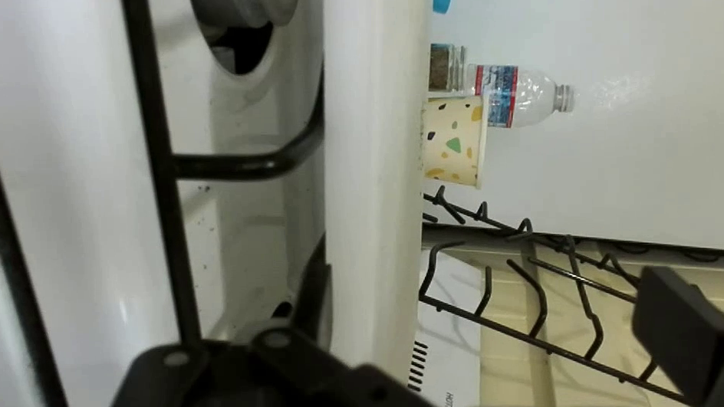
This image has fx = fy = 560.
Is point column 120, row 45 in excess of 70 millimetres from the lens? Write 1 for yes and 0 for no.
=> 1
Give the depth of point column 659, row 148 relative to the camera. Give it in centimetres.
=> approx. 73.0 centimetres
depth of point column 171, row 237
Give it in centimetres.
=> approx. 14.3 centimetres
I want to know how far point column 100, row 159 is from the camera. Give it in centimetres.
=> approx. 12.1 centimetres
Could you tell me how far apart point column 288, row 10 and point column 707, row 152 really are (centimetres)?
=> approx. 68.3 centimetres
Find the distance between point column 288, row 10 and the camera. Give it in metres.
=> approx. 0.236 metres
